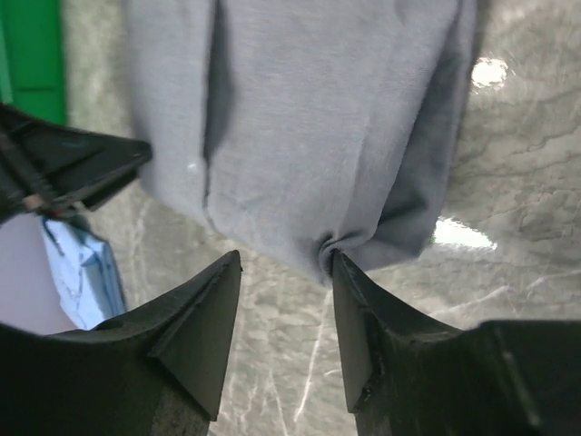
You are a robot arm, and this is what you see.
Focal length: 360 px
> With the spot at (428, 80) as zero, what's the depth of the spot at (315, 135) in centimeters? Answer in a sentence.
The spot at (315, 135) is more remote from the camera than the spot at (428, 80) by 3.8 cm.
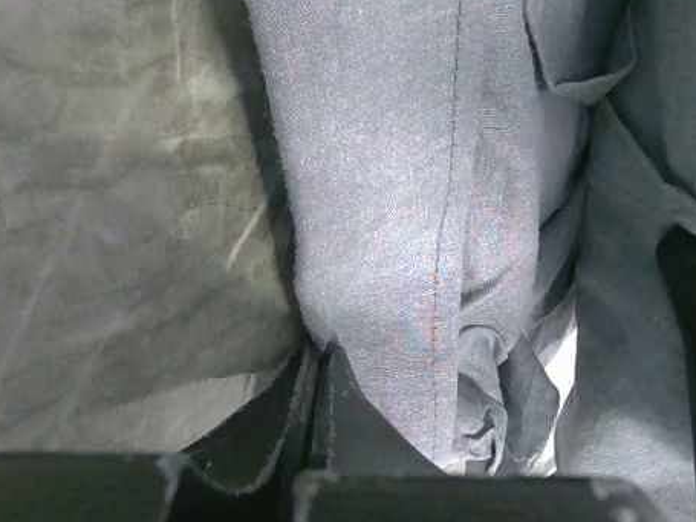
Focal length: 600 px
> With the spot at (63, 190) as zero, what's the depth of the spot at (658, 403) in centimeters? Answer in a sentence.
The spot at (658, 403) is more remote from the camera than the spot at (63, 190) by 8.6 cm.
